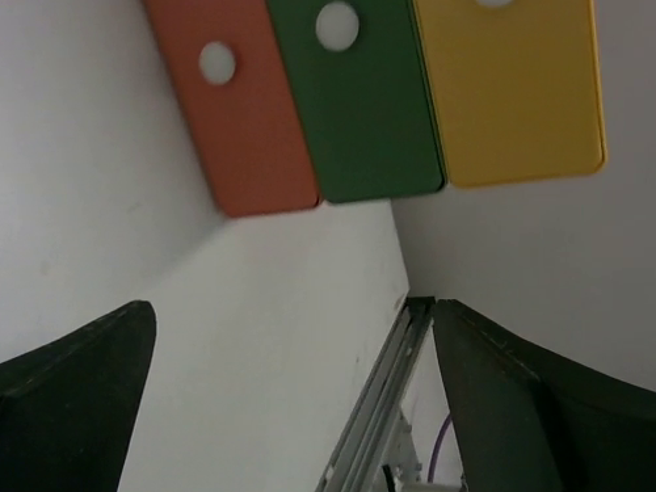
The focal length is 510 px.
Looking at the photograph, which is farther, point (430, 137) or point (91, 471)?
point (430, 137)

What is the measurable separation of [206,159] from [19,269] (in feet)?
0.457

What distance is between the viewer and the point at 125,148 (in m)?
0.263

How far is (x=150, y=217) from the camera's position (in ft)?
0.903

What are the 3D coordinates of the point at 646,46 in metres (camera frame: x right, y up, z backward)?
(0.339, 0.213, -0.555)

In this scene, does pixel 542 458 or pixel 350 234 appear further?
pixel 350 234

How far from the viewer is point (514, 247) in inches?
27.57

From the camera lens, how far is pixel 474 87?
249mm

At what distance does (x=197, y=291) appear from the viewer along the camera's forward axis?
30.5 cm

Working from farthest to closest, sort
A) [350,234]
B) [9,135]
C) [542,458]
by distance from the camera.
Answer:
1. [350,234]
2. [9,135]
3. [542,458]

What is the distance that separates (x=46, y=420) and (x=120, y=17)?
0.243m

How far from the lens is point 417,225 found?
0.741m

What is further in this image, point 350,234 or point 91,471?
point 350,234

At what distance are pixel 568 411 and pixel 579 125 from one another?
202mm

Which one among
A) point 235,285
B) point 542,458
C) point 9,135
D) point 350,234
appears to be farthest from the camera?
point 350,234

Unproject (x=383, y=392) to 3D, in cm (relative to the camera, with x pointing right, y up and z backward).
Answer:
(6.1, -16.2, -56.4)

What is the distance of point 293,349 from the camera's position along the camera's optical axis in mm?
403

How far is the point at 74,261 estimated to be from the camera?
0.228 m

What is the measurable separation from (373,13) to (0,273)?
0.668 ft

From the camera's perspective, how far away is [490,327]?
11.6 centimetres

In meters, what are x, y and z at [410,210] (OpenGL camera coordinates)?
(0.116, 0.050, -0.735)

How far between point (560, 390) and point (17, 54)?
237mm

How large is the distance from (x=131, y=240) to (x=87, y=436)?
172mm
